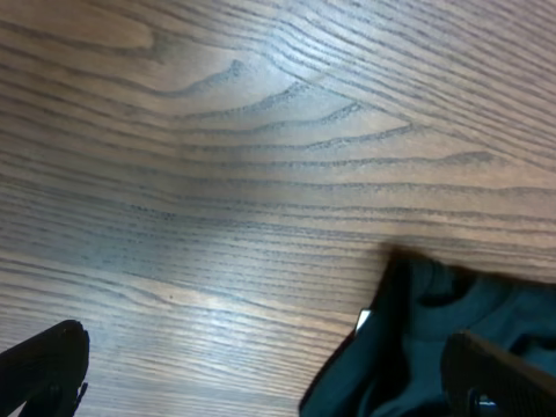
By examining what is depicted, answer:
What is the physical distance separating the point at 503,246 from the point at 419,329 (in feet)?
0.245

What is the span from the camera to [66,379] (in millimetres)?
85

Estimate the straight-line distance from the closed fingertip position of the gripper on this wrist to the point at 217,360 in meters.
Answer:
0.156

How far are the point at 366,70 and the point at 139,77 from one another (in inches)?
4.23

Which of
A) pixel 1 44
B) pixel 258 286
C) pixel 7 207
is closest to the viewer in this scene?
pixel 1 44

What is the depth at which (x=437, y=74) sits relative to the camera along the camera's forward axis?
19.2cm

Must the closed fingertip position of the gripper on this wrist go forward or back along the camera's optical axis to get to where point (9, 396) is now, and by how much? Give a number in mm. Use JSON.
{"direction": "back", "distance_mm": 29}

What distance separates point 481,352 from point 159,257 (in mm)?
162

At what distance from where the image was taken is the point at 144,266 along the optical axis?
0.664ft

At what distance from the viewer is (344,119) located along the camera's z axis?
19.2cm

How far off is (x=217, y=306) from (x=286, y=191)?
0.080 meters

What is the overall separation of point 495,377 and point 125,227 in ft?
0.562

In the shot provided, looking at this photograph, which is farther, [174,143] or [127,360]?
[127,360]

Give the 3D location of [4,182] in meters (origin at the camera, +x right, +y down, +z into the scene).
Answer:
(-0.131, -0.012, 0.174)

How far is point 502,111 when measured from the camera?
20.5 cm

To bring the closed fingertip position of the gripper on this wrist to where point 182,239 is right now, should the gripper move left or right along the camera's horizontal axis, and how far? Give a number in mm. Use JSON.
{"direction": "left", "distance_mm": 48}

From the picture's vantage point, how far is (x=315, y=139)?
7.59 inches

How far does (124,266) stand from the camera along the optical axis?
7.88 inches

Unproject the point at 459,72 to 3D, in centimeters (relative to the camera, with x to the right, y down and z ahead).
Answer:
(9.2, -6.9, 19.3)

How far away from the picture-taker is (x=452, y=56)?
7.46 inches

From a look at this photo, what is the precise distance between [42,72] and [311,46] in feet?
0.396

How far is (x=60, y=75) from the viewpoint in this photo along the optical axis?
16.3cm

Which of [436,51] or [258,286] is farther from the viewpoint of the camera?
[258,286]

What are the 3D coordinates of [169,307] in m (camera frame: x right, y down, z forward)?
(-0.062, 0.057, 0.214)

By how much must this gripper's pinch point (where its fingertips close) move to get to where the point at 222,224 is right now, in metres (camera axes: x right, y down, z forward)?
(-0.026, -0.026, 0.106)

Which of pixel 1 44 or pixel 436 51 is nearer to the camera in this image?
pixel 1 44

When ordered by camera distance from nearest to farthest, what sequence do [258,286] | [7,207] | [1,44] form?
[1,44] < [7,207] < [258,286]
